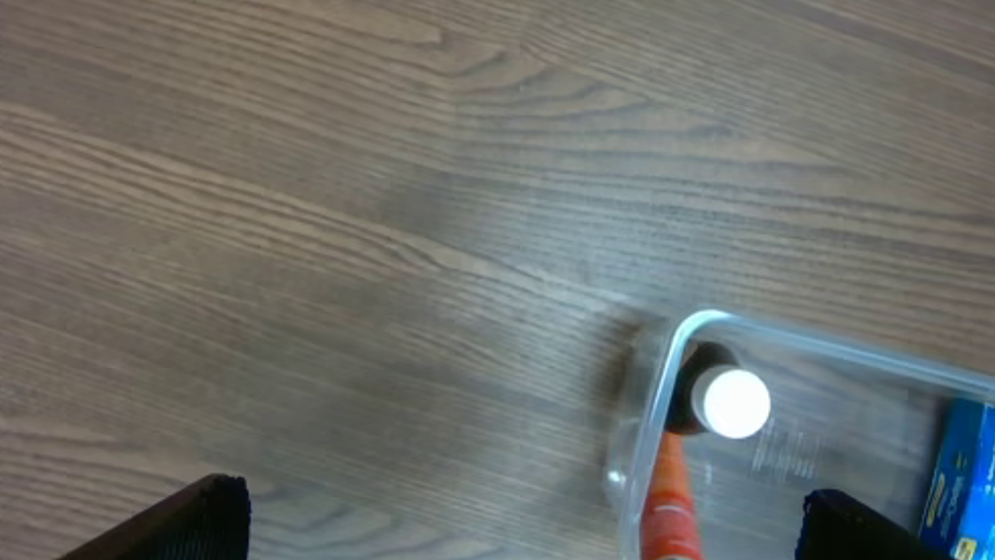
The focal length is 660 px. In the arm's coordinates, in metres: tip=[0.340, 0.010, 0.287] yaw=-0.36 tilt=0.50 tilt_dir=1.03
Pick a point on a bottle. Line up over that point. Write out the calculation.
Bottle: at (718, 403)
Going straight down, the gripper lands at: (469, 356)
Gap right in the picture ≈ 0.104 m
Gap up in the picture ≈ -0.011 m
Picture right, in the arm's axes = (cos(yaw), sin(yaw)) = (cos(-0.36), sin(-0.36)) = (0.936, -0.352)
Picture up, in the arm's axes = (-sin(yaw), cos(yaw)) = (0.352, 0.936)
Move = gap right × picture right + gap up × picture up = 0.104 × (0.936, -0.352) + (-0.011) × (0.352, 0.936) = (0.093, -0.047) m
Goal = tip + move = (0.340, 0.010) + (0.093, -0.047) = (0.433, -0.037) m
Distance to move = √(0.093² + (-0.047)²) = 0.104 m
Lined up to begin with (within 0.02 m)? 0.104 ≥ 0.02, so no
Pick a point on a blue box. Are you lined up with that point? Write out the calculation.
Blue box: at (993, 470)
Going straight down, the gripper lands at: (469, 356)
Gap right in the picture ≈ 0.299 m
Gap up in the picture ≈ -0.062 m
Picture right, in the arm's axes = (cos(yaw), sin(yaw)) = (cos(-0.36), sin(-0.36)) = (0.936, -0.352)
Picture up, in the arm's axes = (-sin(yaw), cos(yaw)) = (0.352, 0.936)
Move = gap right × picture right + gap up × picture up = 0.299 × (0.936, -0.352) + (-0.062) × (0.352, 0.936) = (0.258, -0.163) m
Goal = tip + move = (0.340, 0.010) + (0.258, -0.163) = (0.598, -0.153) m
Distance to move = √(0.258² + (-0.163)²) = 0.305 m
Lined up (within 0.02 m)? 0.305 ≥ 0.02, so no
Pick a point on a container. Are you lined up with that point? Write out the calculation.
Container: at (850, 437)
Going straight down, the gripper lands at: (469, 356)
Gap right in the picture ≈ 0.236 m
Gap up in the picture ≈ -0.050 m
Picture right, in the arm's axes = (cos(yaw), sin(yaw)) = (cos(-0.36), sin(-0.36)) = (0.936, -0.352)
Picture up, in the arm's axes = (-sin(yaw), cos(yaw)) = (0.352, 0.936)
Move = gap right × picture right + gap up × picture up = 0.236 × (0.936, -0.352) + (-0.050) × (0.352, 0.936) = (0.203, -0.130) m
Goal = tip + move = (0.340, 0.010) + (0.203, -0.130) = (0.543, -0.120) m
Distance to move = √(0.203² + (-0.130)²) = 0.241 m
Lined up (within 0.02 m)? 0.241 ≥ 0.02, so no
